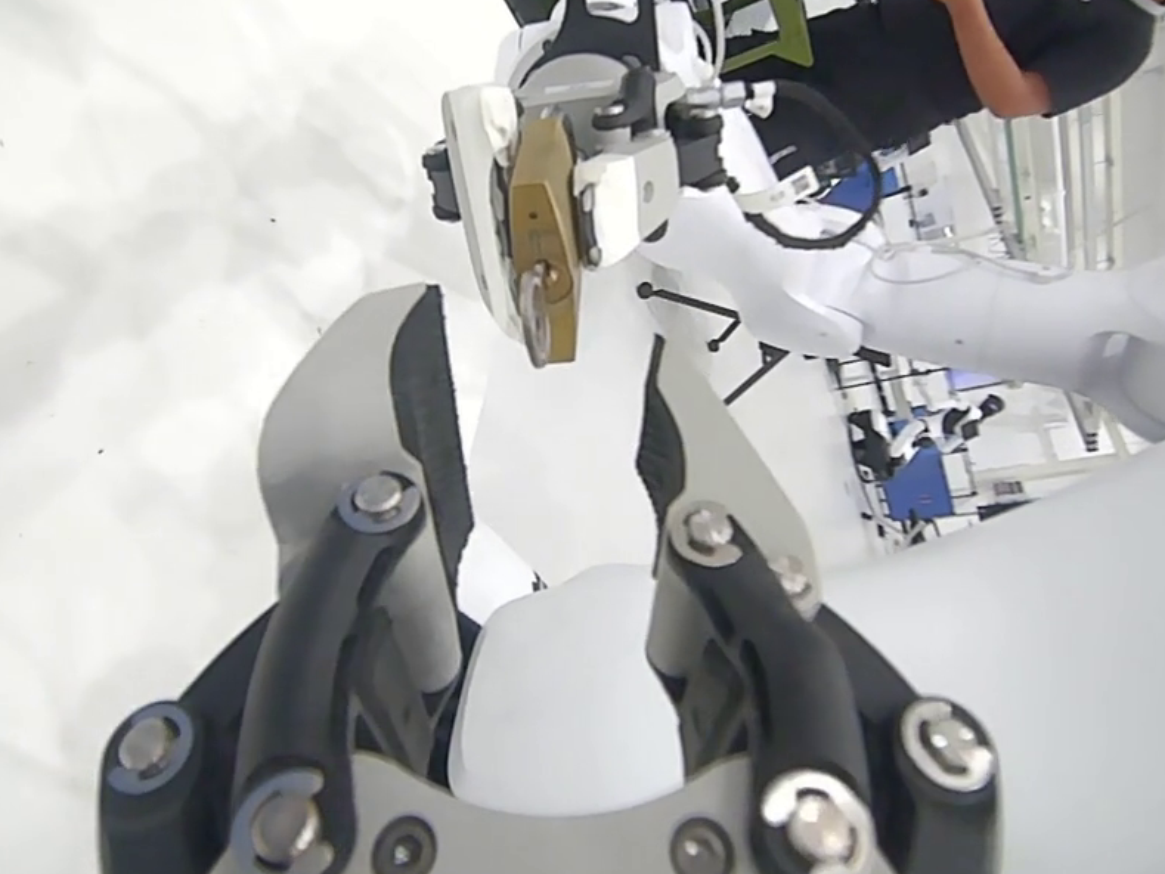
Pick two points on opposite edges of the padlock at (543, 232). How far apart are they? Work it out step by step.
Real span: about 5.4 cm
Edge pixels: (535, 117), (553, 362)
Span in pixels = sqrt((553 - 535)^2 + (362 - 117)^2) = 246 px
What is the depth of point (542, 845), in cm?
5.7
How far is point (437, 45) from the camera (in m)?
0.534
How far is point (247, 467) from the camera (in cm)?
31.7
